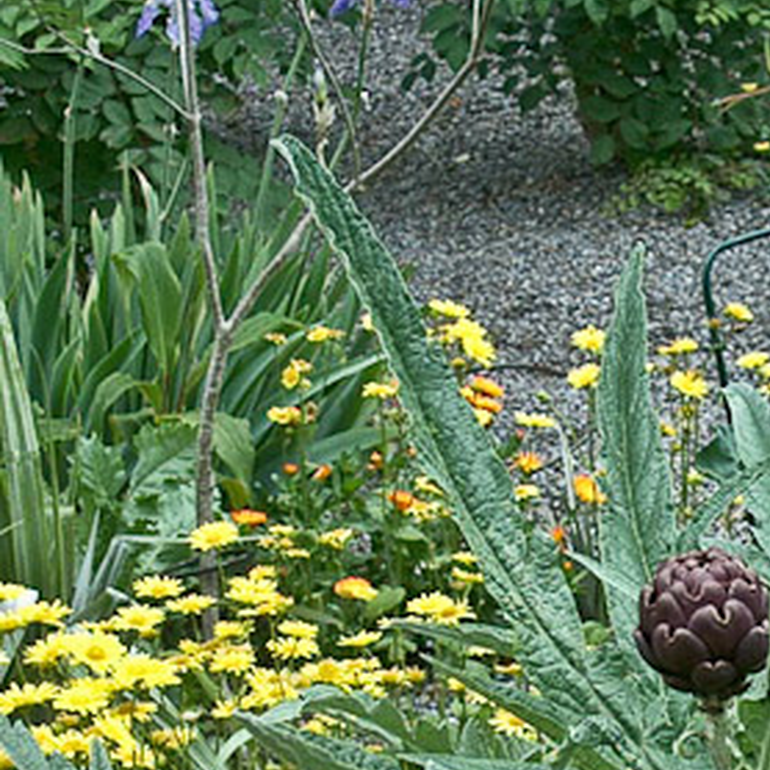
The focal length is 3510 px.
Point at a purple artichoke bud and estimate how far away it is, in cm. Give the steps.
Location: (704, 624)
Opposite edges: (699, 549), (713, 704)
Apparent size = sqrt((713 - 699)^2 + (704 - 549)^2) = 156 px
Actual size ≈ 7.3 cm
Depth = focal length * actual size / apparent size = 3510 * 7.3 / 156 = 164.2 cm
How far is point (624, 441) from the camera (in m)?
1.836
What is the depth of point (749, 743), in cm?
176.7
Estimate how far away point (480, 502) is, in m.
1.759
